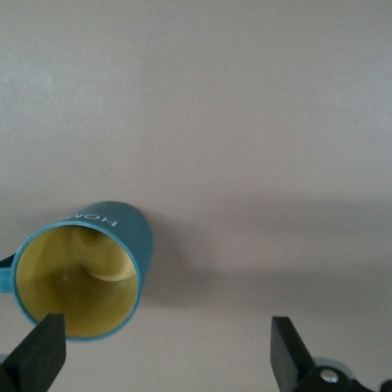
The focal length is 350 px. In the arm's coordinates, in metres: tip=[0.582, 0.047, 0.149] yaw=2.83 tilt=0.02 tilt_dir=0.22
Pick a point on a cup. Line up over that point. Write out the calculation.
Cup: pixel (81, 271)
Spot straight below the gripper: (183, 241)
Gap right in the picture ≈ -0.093 m
Gap up in the picture ≈ -0.026 m
Picture right, in the arm's axes = (cos(yaw), sin(yaw)) = (cos(2.83), sin(2.83)) = (-0.952, 0.307)
Picture up, in the arm's axes = (-sin(yaw), cos(yaw)) = (-0.307, -0.952)
Move = gap right × picture right + gap up × picture up = -0.093 × (-0.952, 0.307) + (-0.026) × (-0.307, -0.952) = (0.097, -0.004) m
New position = tip + move = (0.582, 0.047) + (0.097, -0.004) = (0.679, 0.043) m
Distance to move = √(0.097² + (-0.004)²) = 0.097 m
Lined up before moving (within 0.02 m)? 0.097 ≥ 0.02, so no
